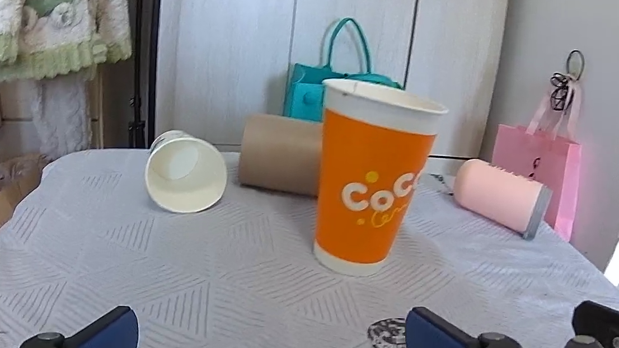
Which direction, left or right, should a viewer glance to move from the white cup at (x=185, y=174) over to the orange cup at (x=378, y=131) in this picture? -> right
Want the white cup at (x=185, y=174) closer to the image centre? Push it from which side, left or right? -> left
